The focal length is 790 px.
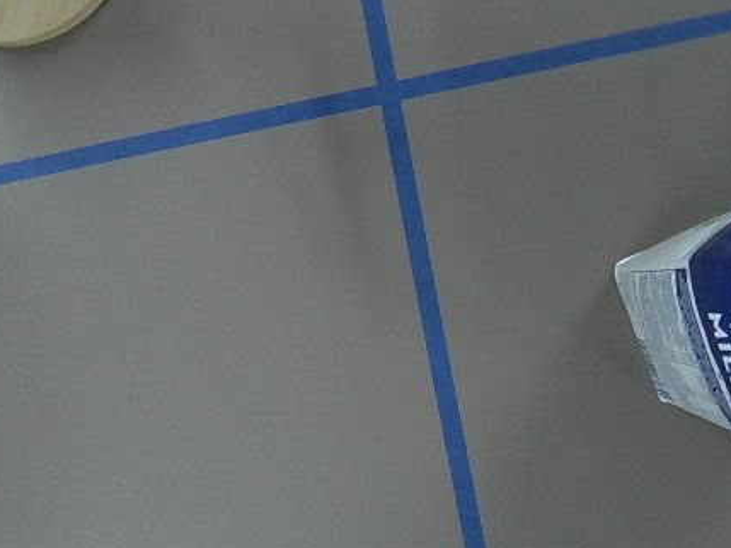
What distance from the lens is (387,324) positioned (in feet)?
1.277

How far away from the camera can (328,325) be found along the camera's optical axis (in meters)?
0.391

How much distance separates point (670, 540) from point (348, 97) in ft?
0.869

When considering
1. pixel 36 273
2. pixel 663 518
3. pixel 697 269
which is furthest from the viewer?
pixel 36 273

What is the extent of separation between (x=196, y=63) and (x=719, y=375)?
0.280m

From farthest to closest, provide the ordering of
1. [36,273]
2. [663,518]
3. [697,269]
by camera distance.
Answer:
[36,273]
[663,518]
[697,269]

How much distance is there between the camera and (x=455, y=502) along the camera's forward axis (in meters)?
0.384

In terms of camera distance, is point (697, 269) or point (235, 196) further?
point (235, 196)

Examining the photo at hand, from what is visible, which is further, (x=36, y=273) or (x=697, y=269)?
(x=36, y=273)

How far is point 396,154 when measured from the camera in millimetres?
391

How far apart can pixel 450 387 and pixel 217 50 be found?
0.204 meters

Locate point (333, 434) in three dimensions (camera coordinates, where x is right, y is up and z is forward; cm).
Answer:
(-1.6, -8.0, 39.0)

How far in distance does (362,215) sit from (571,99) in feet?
0.378

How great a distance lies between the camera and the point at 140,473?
39.6cm

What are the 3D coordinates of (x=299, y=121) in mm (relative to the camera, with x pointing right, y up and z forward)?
(-33, 75, 395)

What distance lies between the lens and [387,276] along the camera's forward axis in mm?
390

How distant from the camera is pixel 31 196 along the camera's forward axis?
404 mm

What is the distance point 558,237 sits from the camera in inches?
15.14

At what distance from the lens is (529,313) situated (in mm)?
384

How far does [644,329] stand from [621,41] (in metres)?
0.140

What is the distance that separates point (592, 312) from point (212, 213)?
7.58 inches

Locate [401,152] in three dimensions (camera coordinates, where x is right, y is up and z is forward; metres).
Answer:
(0.018, 0.060, 0.391)
